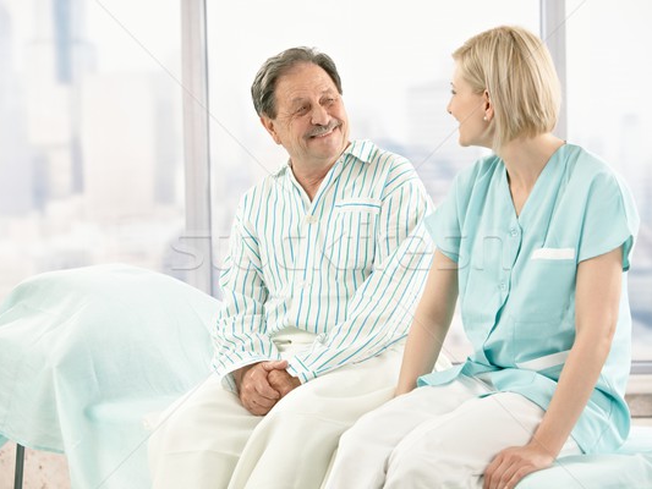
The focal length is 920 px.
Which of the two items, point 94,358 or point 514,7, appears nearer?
point 94,358

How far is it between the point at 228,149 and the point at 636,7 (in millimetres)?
1111

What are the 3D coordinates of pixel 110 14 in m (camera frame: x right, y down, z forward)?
(-0.58, -0.62, 2.49)

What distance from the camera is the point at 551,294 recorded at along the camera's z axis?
1.33 meters

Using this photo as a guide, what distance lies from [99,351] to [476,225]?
33.2 inches

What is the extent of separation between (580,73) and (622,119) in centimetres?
15

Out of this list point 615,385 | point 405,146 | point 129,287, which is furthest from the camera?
point 405,146

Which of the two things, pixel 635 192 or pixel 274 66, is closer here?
pixel 274 66

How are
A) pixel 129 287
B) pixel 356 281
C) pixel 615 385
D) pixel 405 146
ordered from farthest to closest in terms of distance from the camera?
pixel 405 146 > pixel 129 287 > pixel 356 281 > pixel 615 385

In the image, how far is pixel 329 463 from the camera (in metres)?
1.42

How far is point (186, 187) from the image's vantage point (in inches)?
100

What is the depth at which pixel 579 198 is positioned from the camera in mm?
1318

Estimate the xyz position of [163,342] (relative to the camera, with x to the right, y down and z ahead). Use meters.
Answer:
(-0.35, 0.21, 1.97)

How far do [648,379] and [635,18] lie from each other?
34.9 inches

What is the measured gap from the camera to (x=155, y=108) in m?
2.54

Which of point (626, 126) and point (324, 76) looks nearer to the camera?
point (324, 76)

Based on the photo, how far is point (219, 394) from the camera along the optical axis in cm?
161

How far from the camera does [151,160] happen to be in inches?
100

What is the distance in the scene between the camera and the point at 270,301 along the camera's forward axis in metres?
1.78

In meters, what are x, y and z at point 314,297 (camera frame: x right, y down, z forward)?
(-0.02, 0.10, 1.68)

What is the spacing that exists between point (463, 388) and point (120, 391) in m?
0.80

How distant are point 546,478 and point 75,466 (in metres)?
0.97

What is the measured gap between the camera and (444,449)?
3.98 feet
